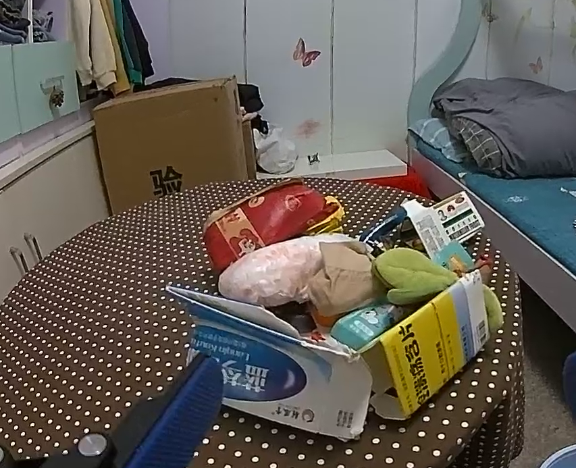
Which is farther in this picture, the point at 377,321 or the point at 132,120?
the point at 132,120

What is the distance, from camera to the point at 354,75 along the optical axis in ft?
5.960

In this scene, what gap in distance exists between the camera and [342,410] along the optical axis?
21.8 centimetres

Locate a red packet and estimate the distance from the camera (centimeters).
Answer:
(267, 219), 36.1 centimeters

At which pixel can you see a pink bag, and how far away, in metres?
(274,273), 0.298 metres

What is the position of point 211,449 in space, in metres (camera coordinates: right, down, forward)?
(-0.052, 0.126, 0.223)

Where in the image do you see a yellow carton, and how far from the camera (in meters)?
(436, 348), 0.222 meters

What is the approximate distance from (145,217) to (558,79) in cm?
221.2

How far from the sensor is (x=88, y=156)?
117.3cm

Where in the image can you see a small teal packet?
(365, 324)

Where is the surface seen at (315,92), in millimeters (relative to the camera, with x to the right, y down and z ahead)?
(107, -650, 1843)

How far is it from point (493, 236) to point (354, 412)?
116.2cm

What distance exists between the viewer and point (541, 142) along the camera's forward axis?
1280 mm

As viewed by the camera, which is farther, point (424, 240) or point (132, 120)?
point (132, 120)

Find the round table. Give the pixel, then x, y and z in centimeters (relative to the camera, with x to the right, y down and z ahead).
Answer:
(105,300), at (-18.9, 6.5, 39.1)

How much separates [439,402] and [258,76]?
178.6cm

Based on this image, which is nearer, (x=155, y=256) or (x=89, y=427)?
(x=89, y=427)

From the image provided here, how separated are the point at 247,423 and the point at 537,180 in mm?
1460

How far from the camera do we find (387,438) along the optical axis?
0.698 ft

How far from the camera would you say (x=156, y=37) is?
163.4 cm

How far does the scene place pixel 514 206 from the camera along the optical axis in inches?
44.28

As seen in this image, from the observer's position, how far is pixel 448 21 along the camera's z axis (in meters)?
1.699
